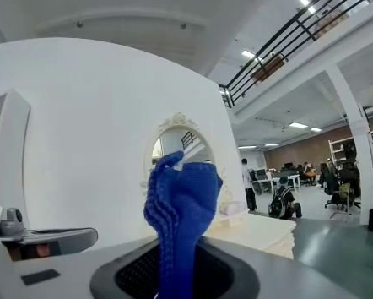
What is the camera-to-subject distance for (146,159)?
0.75m

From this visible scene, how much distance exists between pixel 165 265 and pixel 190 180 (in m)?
0.06

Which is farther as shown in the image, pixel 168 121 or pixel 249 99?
pixel 249 99

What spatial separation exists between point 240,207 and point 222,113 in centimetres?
81.5

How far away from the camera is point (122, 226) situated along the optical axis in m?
0.59

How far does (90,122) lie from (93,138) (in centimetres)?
11.0

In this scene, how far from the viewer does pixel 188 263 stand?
6.4cm

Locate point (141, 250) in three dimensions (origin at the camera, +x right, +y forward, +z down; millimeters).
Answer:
(-29, 63, 64)

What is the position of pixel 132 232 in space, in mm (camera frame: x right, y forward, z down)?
(-312, 603, 470)

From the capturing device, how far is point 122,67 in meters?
0.90

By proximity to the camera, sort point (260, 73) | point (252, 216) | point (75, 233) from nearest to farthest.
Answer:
point (75, 233), point (252, 216), point (260, 73)

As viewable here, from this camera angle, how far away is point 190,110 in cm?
100.5

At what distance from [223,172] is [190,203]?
0.89 metres

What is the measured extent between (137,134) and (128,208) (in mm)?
461

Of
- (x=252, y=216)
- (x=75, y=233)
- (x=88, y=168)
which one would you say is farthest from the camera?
(x=252, y=216)

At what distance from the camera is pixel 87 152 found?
63.5 cm

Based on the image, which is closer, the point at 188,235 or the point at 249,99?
the point at 188,235

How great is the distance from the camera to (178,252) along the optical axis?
0.217 feet

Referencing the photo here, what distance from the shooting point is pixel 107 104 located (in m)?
0.77

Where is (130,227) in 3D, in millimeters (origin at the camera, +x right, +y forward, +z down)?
(-325, 606, 444)

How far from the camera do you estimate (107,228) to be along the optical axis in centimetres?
55.6

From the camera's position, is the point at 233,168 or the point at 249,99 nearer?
the point at 233,168

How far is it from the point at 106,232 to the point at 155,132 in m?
0.68
